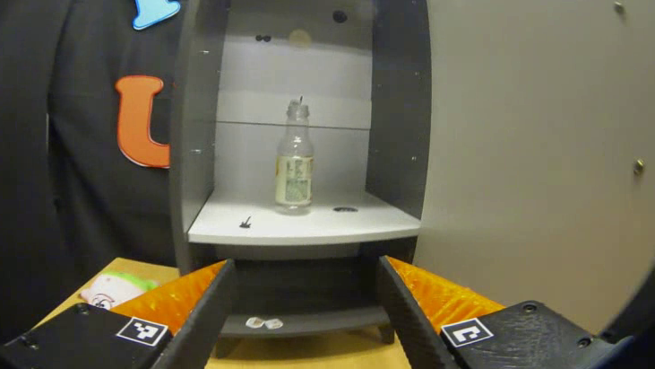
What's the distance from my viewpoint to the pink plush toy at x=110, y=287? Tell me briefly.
Close to 43.1cm.
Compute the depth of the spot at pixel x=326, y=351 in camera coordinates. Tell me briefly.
Approximately 52.1cm.
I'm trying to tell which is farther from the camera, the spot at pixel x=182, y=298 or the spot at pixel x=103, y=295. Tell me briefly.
Probably the spot at pixel x=103, y=295.
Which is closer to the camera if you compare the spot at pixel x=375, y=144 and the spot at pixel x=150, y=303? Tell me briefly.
Pretty sure it's the spot at pixel x=150, y=303.
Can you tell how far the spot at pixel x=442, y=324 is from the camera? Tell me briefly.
The spot at pixel x=442, y=324 sits about 9.1cm away.
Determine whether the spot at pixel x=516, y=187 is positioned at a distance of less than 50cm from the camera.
yes
